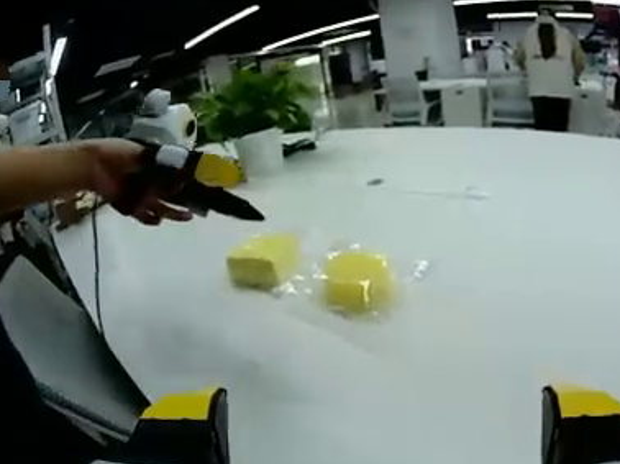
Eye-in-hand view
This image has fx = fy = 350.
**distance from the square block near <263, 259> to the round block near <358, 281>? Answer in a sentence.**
Taking depth into account, the square block near <263, 259> and the round block near <358, 281> are 14.6 centimeters apart.

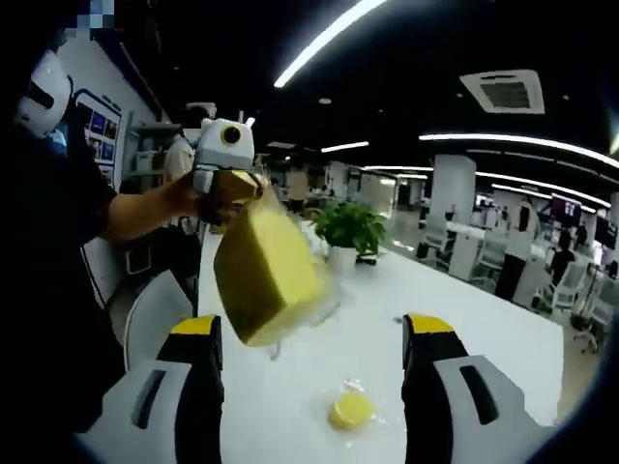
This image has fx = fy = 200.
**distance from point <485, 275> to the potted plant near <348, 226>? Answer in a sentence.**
Taking depth into account, point <485, 275> and the potted plant near <348, 226> are 295.6 centimeters apart.

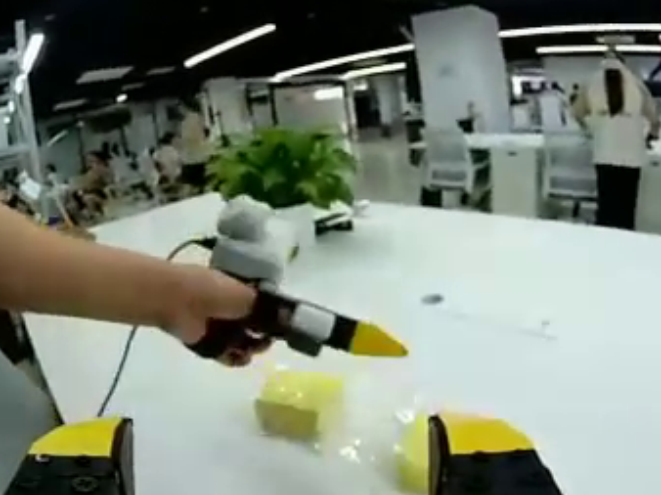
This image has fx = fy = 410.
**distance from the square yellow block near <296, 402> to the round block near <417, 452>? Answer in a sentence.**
Taking depth into account, the square yellow block near <296, 402> and the round block near <417, 452> are 14.8 centimeters apart.

